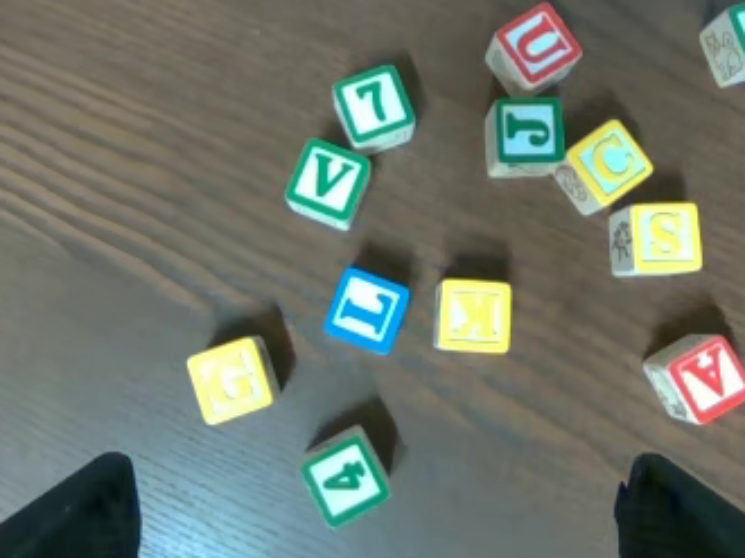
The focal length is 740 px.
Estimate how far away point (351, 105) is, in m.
0.33
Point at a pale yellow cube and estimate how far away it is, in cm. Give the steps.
Position in the image: (655, 247)
Endpoints: (610, 241), (698, 237)
Size in pixels = √((698 - 610)² + (241 - 237)²) = 88 px
True size ≈ 3.7 cm
Depth = focal length · true size / size in pixels = 740 · 3.7 / 88 = 31.1 cm
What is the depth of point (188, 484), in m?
0.34
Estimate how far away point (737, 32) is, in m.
0.33
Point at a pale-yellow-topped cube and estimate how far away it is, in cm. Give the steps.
Position in the image: (235, 382)
Endpoints: (195, 392), (270, 367)
Size in pixels = √((270 - 195)² + (392 - 367)²) = 79 px
True size ≈ 3.3 cm
Depth = focal length · true size / size in pixels = 740 · 3.3 / 79 = 30.9 cm
